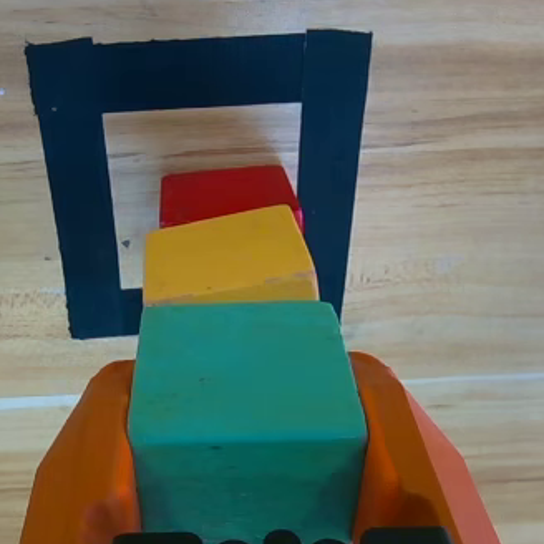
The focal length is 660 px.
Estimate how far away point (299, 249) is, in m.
0.156
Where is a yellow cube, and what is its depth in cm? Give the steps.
Location: (249, 256)
Edge pixels: (145, 257), (308, 252)
Size in the image = √((308 - 145)² + (257 - 252)²) = 163 px
Real size ≈ 4.1 cm
Depth = focal length × real size / size in the image = 660 × 4.1 / 163 = 16.6 cm
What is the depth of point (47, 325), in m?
0.245
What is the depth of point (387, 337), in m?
0.253
